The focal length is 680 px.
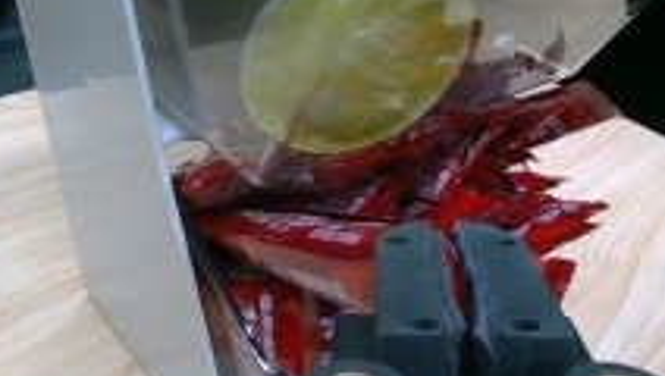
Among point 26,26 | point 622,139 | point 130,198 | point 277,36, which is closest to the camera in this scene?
point 277,36

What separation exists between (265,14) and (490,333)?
0.266ft

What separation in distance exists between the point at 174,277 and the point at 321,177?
0.060m

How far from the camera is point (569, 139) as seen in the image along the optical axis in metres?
0.450

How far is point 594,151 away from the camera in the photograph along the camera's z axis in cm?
43.8

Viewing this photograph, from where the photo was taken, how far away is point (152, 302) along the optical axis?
228mm

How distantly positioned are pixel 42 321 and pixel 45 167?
116 mm

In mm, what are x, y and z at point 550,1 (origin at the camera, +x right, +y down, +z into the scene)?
(49, -42, 154)

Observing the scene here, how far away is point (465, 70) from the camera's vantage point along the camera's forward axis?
0.548 ft

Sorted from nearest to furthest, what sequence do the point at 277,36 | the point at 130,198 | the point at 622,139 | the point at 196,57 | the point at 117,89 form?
1. the point at 277,36
2. the point at 196,57
3. the point at 117,89
4. the point at 130,198
5. the point at 622,139

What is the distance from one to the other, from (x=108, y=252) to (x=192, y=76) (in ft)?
0.360

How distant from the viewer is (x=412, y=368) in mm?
77

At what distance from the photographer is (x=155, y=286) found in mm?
217

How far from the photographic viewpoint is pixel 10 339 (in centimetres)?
28.3

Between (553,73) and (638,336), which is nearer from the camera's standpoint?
(553,73)

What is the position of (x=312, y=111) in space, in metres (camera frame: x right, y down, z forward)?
(-0.004, -0.016, 0.148)

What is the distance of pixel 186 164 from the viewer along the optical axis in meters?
0.182

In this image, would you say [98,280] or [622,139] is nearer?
[98,280]

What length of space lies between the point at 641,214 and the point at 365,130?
280 millimetres

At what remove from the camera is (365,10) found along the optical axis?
126mm

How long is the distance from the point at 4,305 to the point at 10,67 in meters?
1.646

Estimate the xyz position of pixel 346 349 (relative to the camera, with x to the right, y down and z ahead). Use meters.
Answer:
(0.002, 0.021, 0.087)

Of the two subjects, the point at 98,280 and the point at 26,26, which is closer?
the point at 26,26
